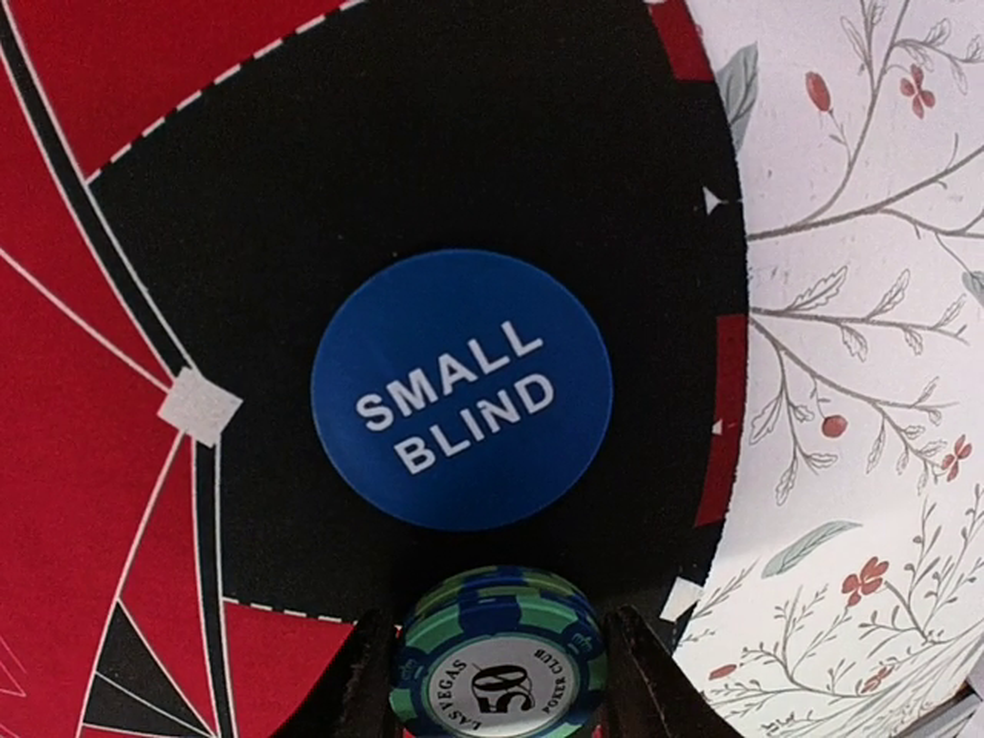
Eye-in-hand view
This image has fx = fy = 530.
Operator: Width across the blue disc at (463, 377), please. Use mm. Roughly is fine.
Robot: about 48 mm
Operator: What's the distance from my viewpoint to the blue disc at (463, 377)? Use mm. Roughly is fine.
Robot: about 81 mm
